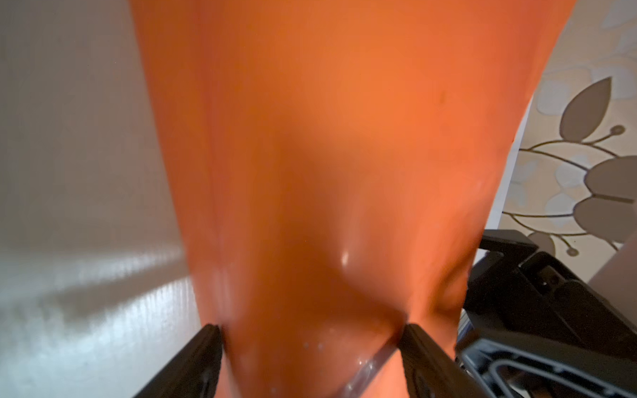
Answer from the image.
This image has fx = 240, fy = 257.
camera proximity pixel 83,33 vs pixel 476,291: pixel 83,33
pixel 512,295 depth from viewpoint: 167 mm
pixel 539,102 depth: 529 mm
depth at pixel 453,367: 70 mm
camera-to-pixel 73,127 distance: 78 mm
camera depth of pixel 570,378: 97 mm
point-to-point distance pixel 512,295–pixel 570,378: 78 mm
